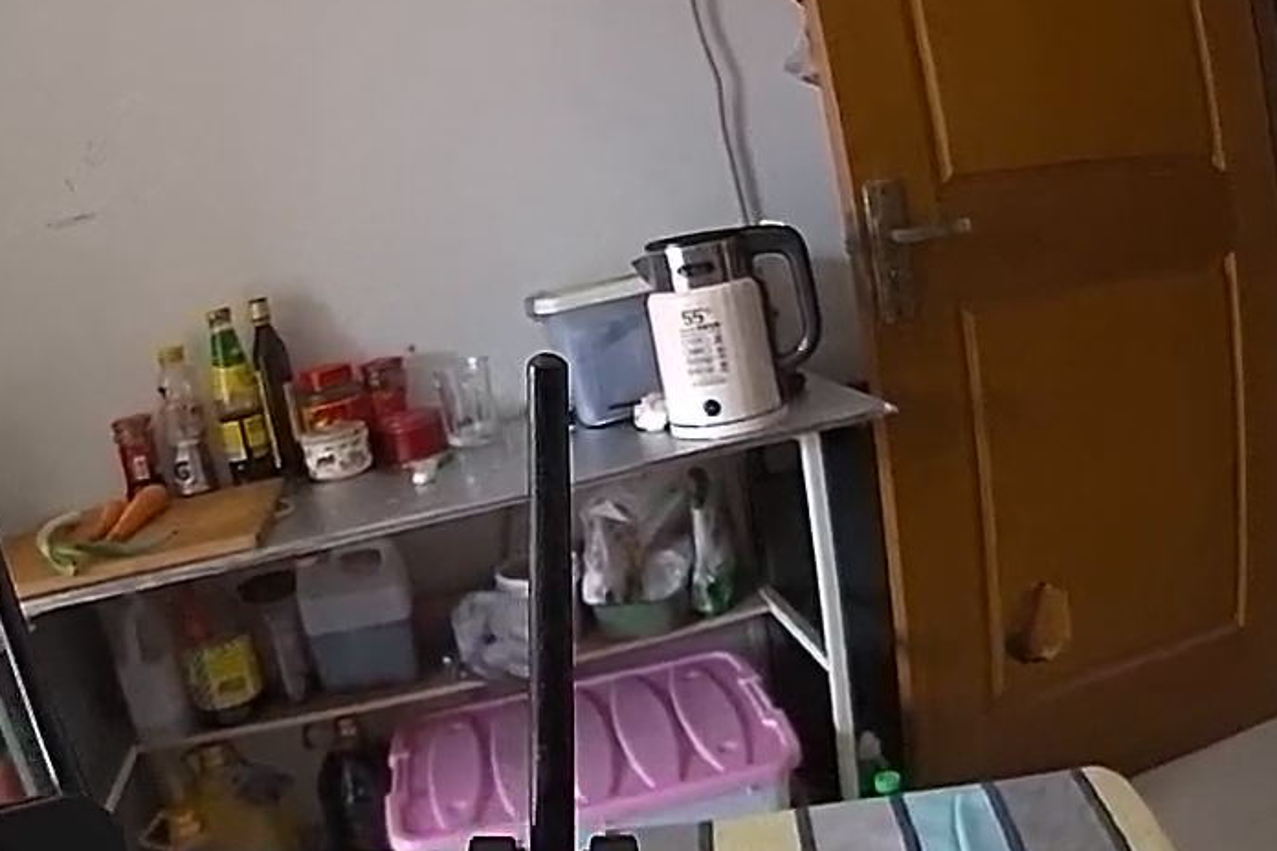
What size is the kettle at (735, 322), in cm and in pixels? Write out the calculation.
Real size ~ 23.5 cm
Opposite edges: (716, 230), (757, 424)
Size in pixels = sqrt((757 - 716)**2 + (424 - 230)**2) = 198 px
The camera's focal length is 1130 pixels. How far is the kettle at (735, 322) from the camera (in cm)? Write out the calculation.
Distance from the camera = focal length * real size / size in pixels = 1130 * 23.5 / 198 = 134.1 cm
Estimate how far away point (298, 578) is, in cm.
161.9
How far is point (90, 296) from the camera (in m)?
1.592
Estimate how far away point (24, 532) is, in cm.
156.9
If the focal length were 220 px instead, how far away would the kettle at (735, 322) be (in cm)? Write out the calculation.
Distance from the camera = focal length * real size / size in pixels = 220 * 23.5 / 198 = 26.1 cm
